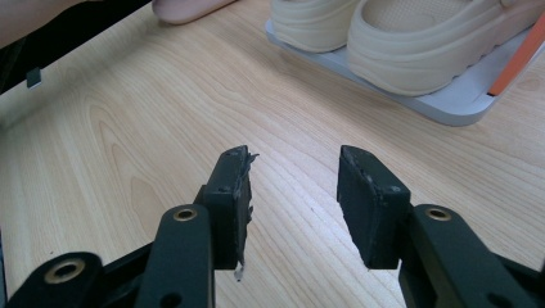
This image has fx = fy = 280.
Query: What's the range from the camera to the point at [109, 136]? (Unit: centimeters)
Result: 29.9 cm
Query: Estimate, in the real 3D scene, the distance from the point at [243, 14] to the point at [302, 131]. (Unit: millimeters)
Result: 222 mm
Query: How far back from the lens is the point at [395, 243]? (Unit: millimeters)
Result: 76 mm
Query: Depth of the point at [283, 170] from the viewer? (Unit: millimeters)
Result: 224 mm
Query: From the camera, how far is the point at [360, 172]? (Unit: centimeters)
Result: 8.4 cm
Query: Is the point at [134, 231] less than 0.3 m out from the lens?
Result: Yes
